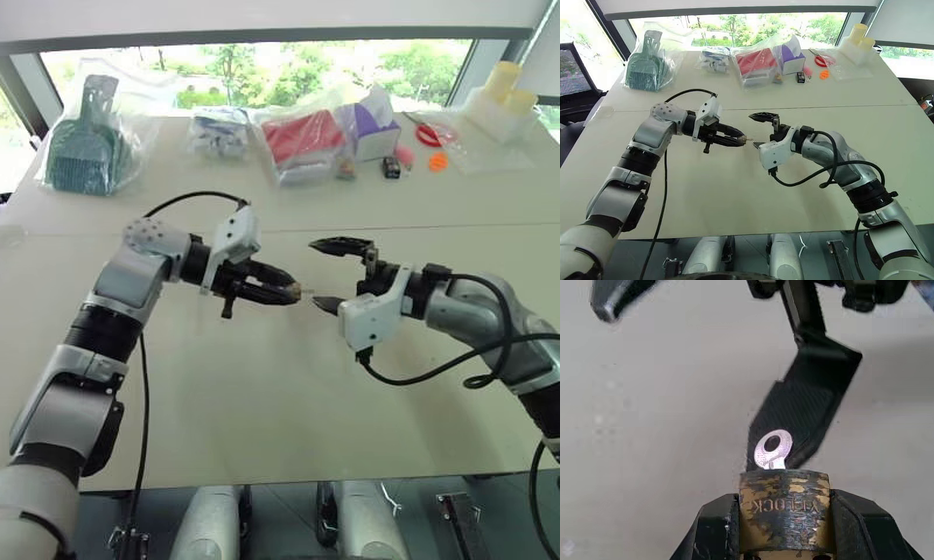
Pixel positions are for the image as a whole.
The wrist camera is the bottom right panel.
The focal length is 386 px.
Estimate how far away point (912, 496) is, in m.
0.208
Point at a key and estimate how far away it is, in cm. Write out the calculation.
Position in the image: (773, 448)
Endpoints: (757, 443), (788, 453)
Apparent size = √((788 − 757)² + (453 − 443)²) = 33 px
Physical size ≈ 1.0 cm
Depth = focal length × physical size ÷ apparent size = 386 × 1.0 ÷ 33 = 11.7 cm
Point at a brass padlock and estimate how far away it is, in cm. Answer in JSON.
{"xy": [786, 517], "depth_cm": 9.0}
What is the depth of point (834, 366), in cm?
13.3
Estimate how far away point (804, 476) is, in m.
0.095
